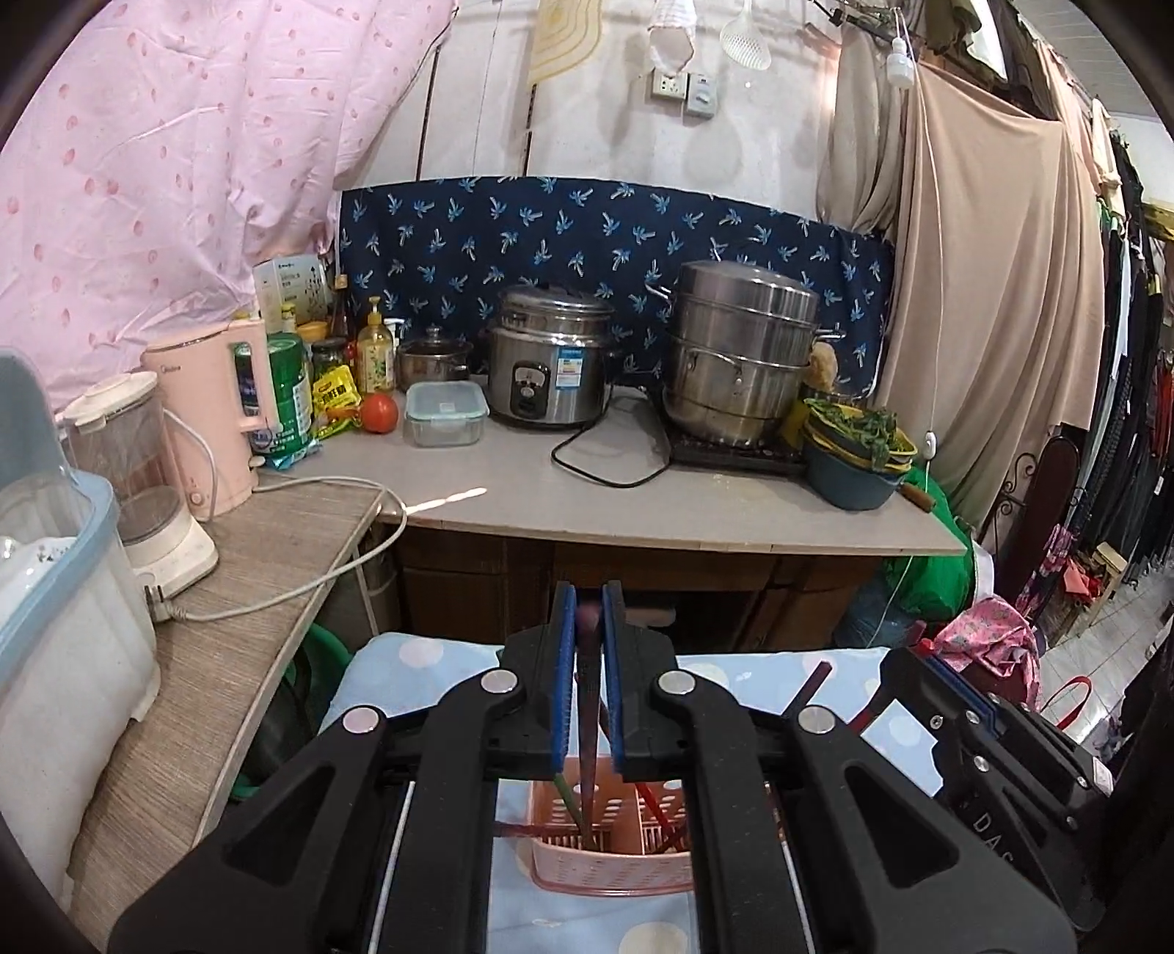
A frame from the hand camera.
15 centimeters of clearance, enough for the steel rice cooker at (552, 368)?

nope

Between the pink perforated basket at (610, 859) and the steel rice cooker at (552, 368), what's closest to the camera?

the pink perforated basket

